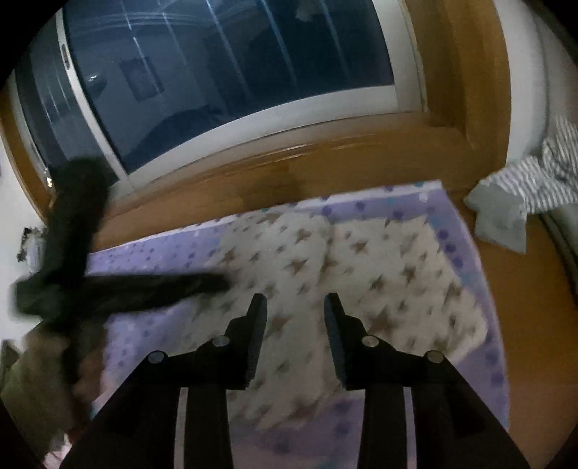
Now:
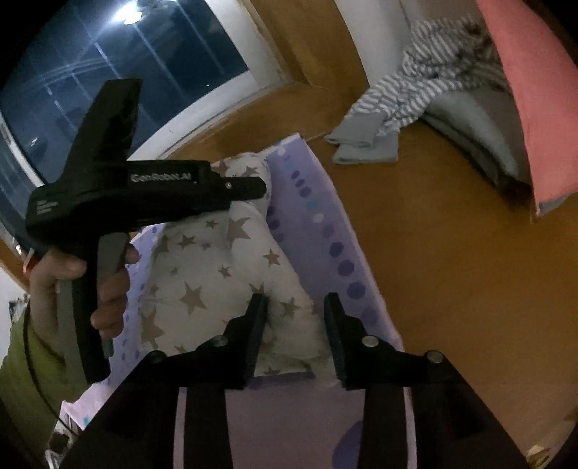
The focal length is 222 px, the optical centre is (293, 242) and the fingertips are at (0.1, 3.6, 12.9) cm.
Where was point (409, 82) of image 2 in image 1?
[544, 176]
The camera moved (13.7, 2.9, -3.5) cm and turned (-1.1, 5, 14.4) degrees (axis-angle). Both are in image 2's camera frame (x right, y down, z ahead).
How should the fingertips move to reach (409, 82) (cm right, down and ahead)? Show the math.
Match in image 1: (544, 176)
Lens distortion: too large to triangulate
Depth by eye ≈ 17.4 cm
Right of the camera ≈ 12.9 cm
Down from the camera ≈ -18.0 cm
From the fingertips = (right, down, depth) - fingertips = (12.9, -18.0, 17.4) - (0.1, 3.6, 12.9) = (12.8, -21.6, 4.5) cm
Between the fingers? no
